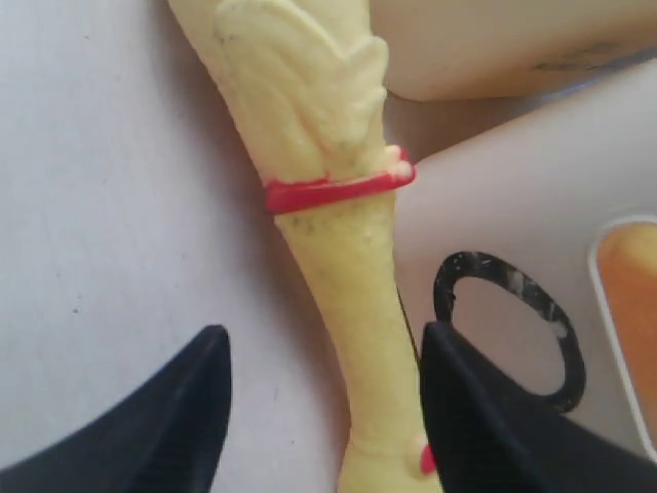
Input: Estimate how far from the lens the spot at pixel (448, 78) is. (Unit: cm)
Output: Its depth is about 24.3 cm.
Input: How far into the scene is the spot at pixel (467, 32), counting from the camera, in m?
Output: That's 0.208 m.
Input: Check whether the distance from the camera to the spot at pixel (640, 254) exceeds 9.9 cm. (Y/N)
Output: Y
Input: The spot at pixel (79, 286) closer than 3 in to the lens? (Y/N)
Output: N
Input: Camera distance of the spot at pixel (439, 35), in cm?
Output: The depth is 21.5 cm.
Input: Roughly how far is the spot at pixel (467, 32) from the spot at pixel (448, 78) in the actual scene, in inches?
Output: I get 1.4 in.
